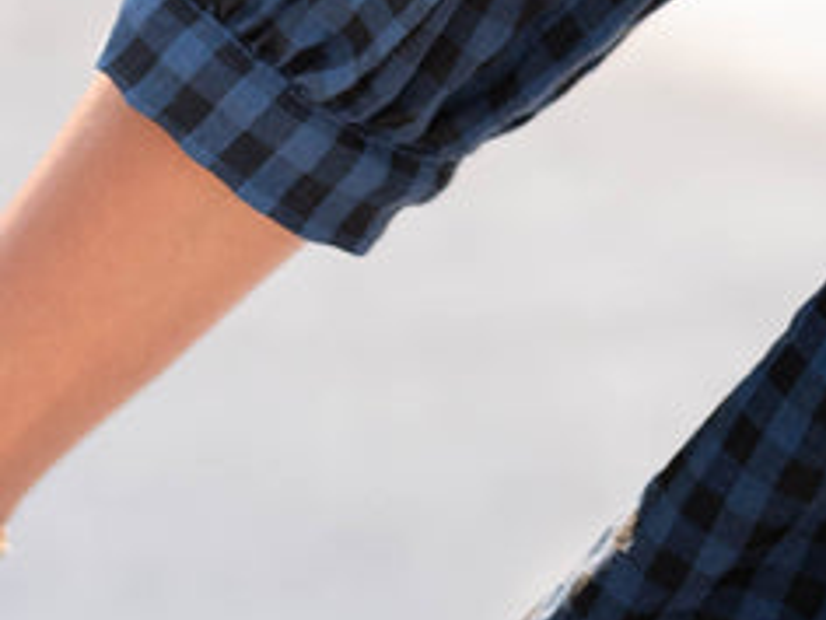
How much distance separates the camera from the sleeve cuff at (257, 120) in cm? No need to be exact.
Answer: 150
